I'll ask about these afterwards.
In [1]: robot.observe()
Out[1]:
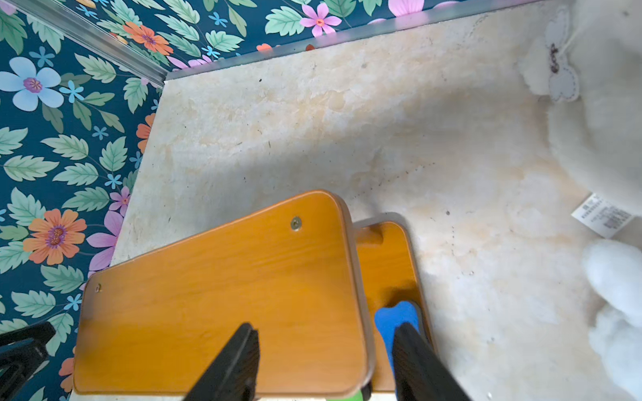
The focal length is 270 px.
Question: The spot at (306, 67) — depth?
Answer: roughly 38 cm

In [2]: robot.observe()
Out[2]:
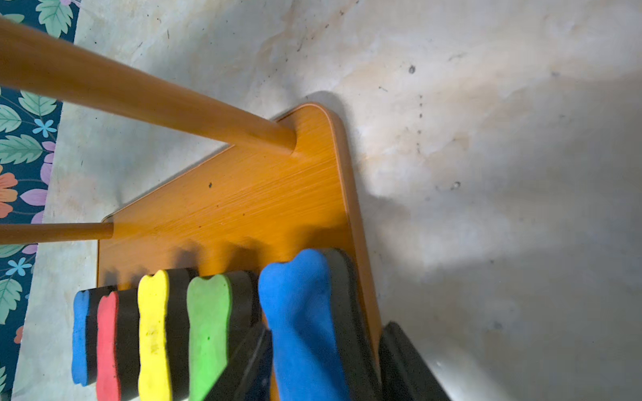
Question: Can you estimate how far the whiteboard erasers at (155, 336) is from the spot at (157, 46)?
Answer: roughly 25 cm

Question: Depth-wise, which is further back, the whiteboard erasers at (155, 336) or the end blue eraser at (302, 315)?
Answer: the whiteboard erasers

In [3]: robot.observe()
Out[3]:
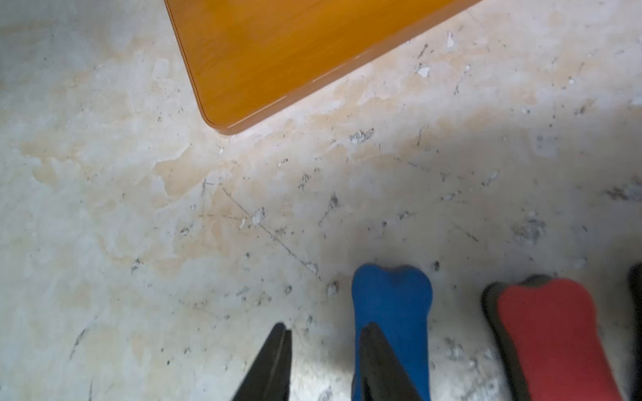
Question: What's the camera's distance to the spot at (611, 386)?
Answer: roughly 11 cm

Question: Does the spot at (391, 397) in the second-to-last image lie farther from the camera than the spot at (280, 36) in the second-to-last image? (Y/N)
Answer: N

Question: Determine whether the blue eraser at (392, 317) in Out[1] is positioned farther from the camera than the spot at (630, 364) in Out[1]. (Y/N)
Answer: Y

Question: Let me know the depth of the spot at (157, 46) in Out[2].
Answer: roughly 26 cm

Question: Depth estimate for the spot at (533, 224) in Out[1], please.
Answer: roughly 22 cm

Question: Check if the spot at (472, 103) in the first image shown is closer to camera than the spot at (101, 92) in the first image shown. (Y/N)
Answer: Y

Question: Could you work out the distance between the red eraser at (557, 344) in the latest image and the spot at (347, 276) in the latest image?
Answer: roughly 9 cm

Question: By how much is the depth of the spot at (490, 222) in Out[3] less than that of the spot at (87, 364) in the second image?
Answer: 8 cm

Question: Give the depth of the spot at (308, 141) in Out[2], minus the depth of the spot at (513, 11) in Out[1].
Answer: -12 cm

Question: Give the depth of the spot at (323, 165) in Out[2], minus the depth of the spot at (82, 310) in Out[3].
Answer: -4 cm

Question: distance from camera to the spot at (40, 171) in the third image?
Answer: roughly 20 cm

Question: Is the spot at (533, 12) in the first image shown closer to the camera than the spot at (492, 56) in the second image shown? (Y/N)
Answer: N

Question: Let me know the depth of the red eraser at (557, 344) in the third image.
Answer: roughly 12 cm

